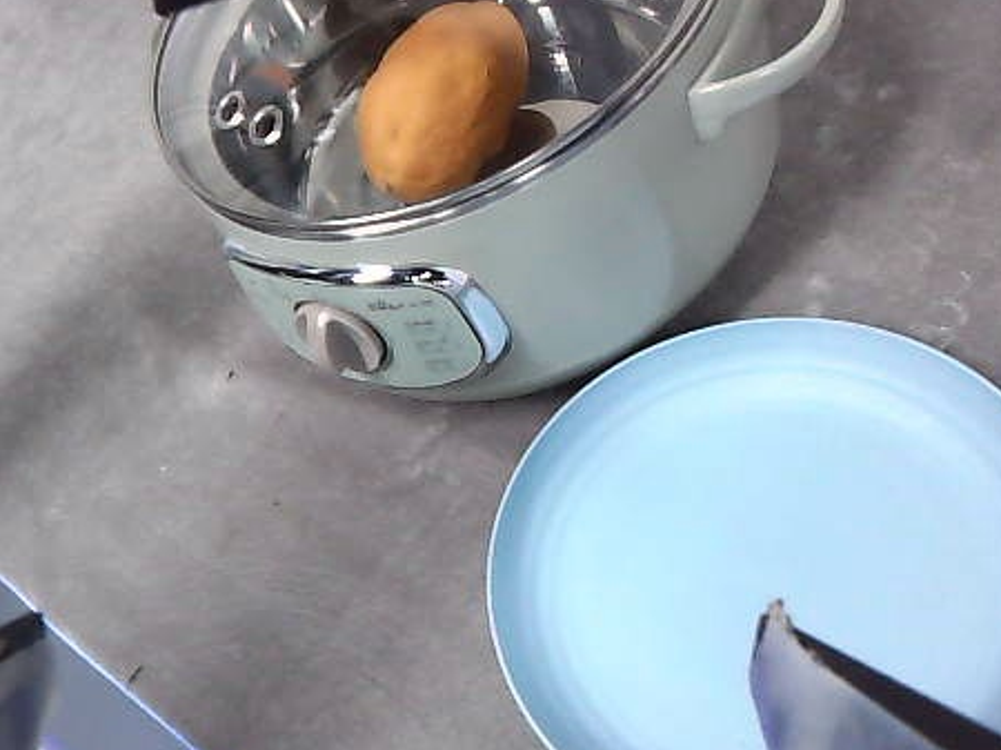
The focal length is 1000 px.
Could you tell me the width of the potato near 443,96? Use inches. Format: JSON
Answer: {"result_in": 2.5}
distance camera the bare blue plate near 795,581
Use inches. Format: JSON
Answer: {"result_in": 14.4}
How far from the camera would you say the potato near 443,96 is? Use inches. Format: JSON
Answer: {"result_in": 16.4}
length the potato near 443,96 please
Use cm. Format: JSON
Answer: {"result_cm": 9.3}
